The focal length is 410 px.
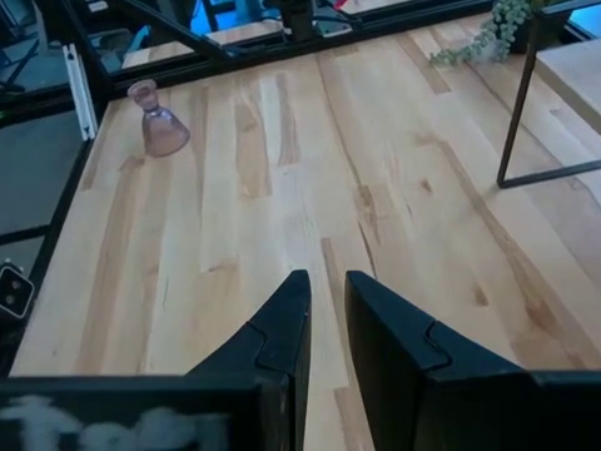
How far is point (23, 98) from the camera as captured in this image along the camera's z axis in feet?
2.447

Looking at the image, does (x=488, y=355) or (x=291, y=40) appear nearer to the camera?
(x=488, y=355)

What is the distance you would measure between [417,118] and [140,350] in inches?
16.73

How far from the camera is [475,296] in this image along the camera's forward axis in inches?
14.02

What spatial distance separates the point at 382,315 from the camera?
80 mm

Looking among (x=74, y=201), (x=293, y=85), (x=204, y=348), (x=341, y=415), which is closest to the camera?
(x=341, y=415)

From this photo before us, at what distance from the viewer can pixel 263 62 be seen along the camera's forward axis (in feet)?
2.313

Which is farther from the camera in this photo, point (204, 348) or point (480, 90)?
point (480, 90)

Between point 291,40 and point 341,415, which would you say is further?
point 291,40

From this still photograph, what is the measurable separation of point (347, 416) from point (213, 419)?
30.9 centimetres

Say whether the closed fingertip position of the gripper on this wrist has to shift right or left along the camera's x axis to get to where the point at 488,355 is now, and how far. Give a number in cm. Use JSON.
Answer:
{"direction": "right", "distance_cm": 2.0}

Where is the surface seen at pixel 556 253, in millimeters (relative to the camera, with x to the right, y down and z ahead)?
(233, 26, 369)

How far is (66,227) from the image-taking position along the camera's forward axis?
0.514m

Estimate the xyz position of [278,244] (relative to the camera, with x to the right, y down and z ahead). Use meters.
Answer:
(-0.023, 0.020, 0.434)

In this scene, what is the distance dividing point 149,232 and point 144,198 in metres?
0.064

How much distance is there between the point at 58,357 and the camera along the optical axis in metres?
0.389

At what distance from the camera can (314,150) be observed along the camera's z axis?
527mm

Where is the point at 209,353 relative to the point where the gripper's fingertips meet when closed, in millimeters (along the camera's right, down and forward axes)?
(-91, 98, 256)

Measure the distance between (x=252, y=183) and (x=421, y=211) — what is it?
0.205 m

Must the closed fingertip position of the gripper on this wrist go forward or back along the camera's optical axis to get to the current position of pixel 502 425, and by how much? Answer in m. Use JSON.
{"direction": "back", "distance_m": 0.066}

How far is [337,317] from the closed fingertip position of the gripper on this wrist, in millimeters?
267

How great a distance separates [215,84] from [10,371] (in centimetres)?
50.5

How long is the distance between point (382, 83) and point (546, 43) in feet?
0.775

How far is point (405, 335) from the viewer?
0.071m

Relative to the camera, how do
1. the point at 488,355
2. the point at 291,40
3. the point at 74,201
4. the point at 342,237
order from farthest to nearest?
the point at 291,40, the point at 74,201, the point at 342,237, the point at 488,355

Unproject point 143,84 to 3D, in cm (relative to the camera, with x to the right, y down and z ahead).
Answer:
(-21.1, -19.0, 54.3)

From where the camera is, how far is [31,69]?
9.992 feet
